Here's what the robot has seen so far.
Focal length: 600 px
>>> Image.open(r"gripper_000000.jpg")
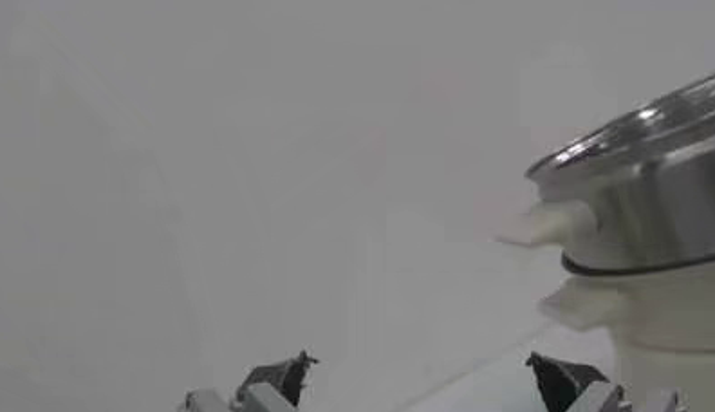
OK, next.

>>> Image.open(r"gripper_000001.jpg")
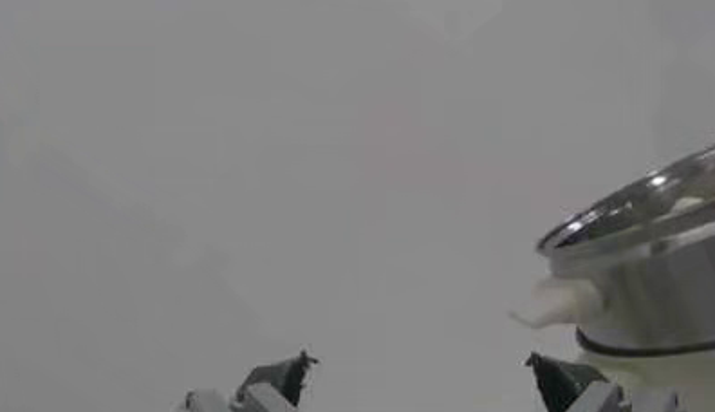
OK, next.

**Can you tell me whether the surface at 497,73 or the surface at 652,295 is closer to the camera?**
surface at 652,295

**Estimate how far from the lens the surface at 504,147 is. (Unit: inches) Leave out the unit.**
28.0

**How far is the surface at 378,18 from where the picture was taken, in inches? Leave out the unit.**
27.0

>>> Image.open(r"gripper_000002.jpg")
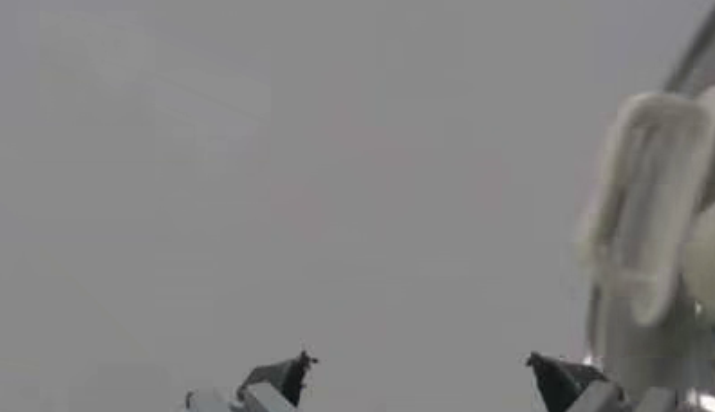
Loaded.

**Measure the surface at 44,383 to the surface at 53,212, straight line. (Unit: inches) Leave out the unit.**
6.1

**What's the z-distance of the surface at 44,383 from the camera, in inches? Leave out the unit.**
21.0

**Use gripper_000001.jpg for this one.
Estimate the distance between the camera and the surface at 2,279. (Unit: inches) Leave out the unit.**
23.3

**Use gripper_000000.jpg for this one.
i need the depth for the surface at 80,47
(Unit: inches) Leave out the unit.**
23.3

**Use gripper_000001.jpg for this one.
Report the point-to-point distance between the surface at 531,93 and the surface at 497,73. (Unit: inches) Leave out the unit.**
2.0

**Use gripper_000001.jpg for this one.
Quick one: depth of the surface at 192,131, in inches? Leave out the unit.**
25.1

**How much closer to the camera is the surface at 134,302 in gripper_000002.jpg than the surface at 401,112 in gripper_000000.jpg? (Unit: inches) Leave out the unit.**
5.0

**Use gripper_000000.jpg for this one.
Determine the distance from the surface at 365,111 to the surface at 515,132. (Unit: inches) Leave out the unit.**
7.5

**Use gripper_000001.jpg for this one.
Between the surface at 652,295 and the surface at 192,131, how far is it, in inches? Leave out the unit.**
19.3

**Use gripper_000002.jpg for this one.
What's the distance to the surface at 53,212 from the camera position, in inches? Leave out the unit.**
22.3

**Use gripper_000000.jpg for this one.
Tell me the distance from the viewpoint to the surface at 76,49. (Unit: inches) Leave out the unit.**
23.3

